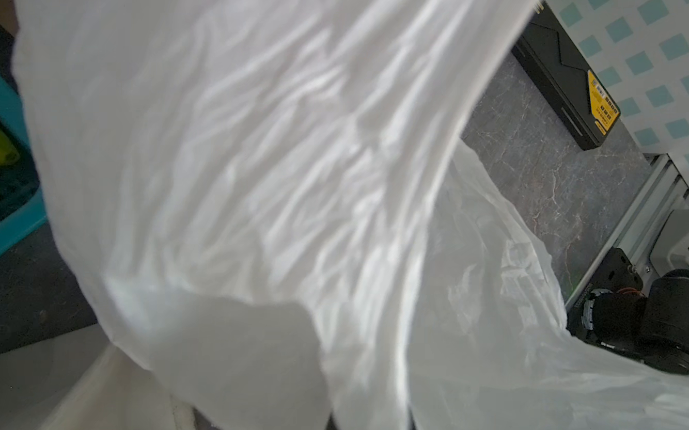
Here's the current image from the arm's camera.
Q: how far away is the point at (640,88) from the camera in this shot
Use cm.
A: It's roughly 51.8 cm from the lens.
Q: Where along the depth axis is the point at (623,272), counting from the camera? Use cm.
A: 48.0 cm or so.
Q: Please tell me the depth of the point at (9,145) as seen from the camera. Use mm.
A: That's 277 mm.
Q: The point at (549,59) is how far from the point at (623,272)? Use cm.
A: It comes to 30.9 cm.
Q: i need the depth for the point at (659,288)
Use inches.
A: It's 14.2 in away.
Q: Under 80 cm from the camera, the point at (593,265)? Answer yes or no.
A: yes
